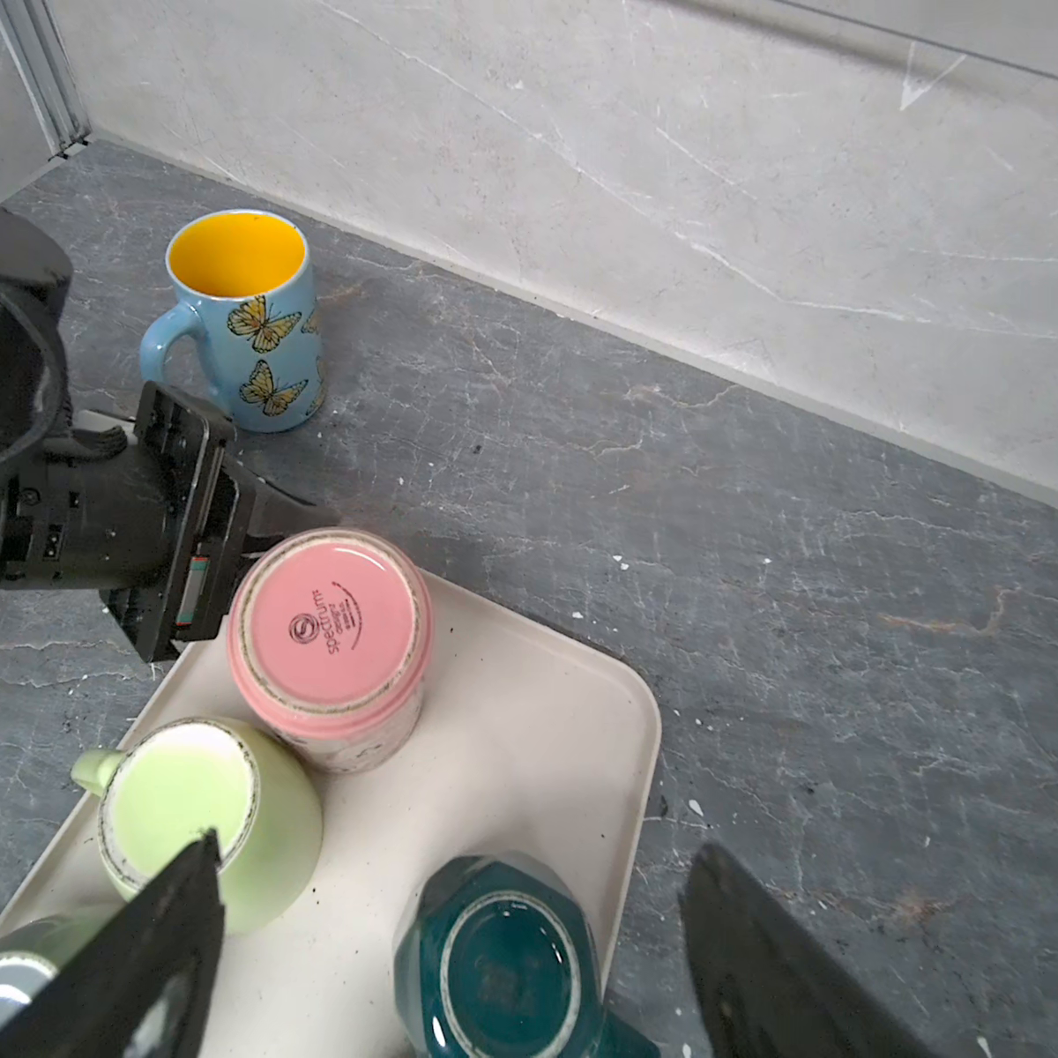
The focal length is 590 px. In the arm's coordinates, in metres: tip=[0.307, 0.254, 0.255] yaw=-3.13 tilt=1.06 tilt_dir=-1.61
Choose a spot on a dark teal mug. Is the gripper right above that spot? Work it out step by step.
Dark teal mug: pixel (496, 967)
Where the gripper would land: (428, 917)
Error right in the image ~ 0.023 m
Error up in the image ~ -0.013 m
Image right, in the arm's axes = (cos(yaw), sin(yaw)) = (cos(-3.13), sin(-3.13)) = (-1.000, -0.012)
Image up, in the arm's axes = (-sin(yaw), cos(yaw)) = (0.012, -1.000)
Move = error right * image right + error up * image up = 0.023 * (-1.000, -0.012) + (-0.013) * (0.012, -1.000) = (-0.023, 0.013) m
New position = tip + move = (0.307, 0.254) + (-0.023, 0.013) = (0.284, 0.267) m
Length of the move = sqrt((-0.023)**2 + 0.013**2) = 0.026 m
Lined up (within 0.02 m)? 0.026 >= 0.02, so no
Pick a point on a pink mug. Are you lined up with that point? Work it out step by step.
Pink mug: pixel (331, 619)
Where the gripper would land: (428, 917)
Error right in the image ~ -0.046 m
Error up in the image ~ 0.098 m
Image right, in the arm's axes = (cos(yaw), sin(yaw)) = (cos(-3.13), sin(-3.13)) = (-1.000, -0.012)
Image up, in the arm's axes = (-sin(yaw), cos(yaw)) = (0.012, -1.000)
Move = error right * image right + error up * image up = -0.046 * (-1.000, -0.012) + 0.098 * (0.012, -1.000) = (0.047, -0.097) m
New position = tip + move = (0.307, 0.254) + (0.047, -0.097) = (0.354, 0.157) m
Length of the move = sqrt(0.047**2 + (-0.097)**2) = 0.108 m
Lined up (within 0.02 m)? 0.108 >= 0.02, so no
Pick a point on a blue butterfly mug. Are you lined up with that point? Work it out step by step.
Blue butterfly mug: pixel (238, 258)
Where the gripper would land: (428, 917)
Error right in the image ~ -0.143 m
Error up in the image ~ 0.351 m
Image right, in the arm's axes = (cos(yaw), sin(yaw)) = (cos(-3.13), sin(-3.13)) = (-1.000, -0.012)
Image up, in the arm's axes = (-sin(yaw), cos(yaw)) = (0.012, -1.000)
Move = error right * image right + error up * image up = -0.143 * (-1.000, -0.012) + 0.351 * (0.012, -1.000) = (0.147, -0.349) m
New position = tip + move = (0.307, 0.254) + (0.147, -0.349) = (0.454, -0.095) m
Length of the move = sqrt(0.147**2 + (-0.349)**2) = 0.379 m
Lined up (within 0.02 m)? 0.379 >= 0.02, so no
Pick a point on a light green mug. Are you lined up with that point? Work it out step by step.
Light green mug: pixel (203, 777)
Where the gripper would land: (428, 917)
Error right in the image ~ -0.088 m
Error up in the image ~ 0.041 m
Image right, in the arm's axes = (cos(yaw), sin(yaw)) = (cos(-3.13), sin(-3.13)) = (-1.000, -0.012)
Image up, in the arm's axes = (-sin(yaw), cos(yaw)) = (0.012, -1.000)
Move = error right * image right + error up * image up = -0.088 * (-1.000, -0.012) + 0.041 * (0.012, -1.000) = (0.088, -0.040) m
New position = tip + move = (0.307, 0.254) + (0.088, -0.040) = (0.395, 0.214) m
Length of the move = sqrt(0.088**2 + (-0.040)**2) = 0.097 m
Lined up (within 0.02 m)? 0.097 >= 0.02, so no
